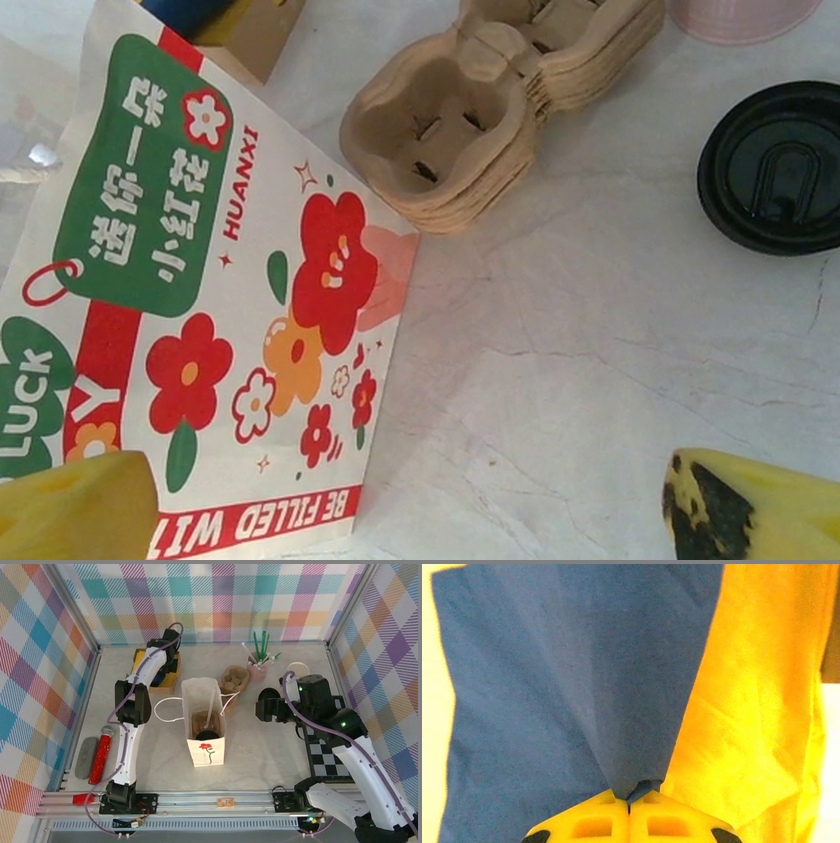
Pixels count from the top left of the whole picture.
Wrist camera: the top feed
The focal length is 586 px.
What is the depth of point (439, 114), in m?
0.396
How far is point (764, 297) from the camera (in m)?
0.326
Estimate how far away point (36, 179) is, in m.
0.172
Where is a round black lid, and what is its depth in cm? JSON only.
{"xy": [791, 168], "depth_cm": 31.5}
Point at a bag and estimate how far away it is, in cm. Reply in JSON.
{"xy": [154, 288], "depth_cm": 21.1}
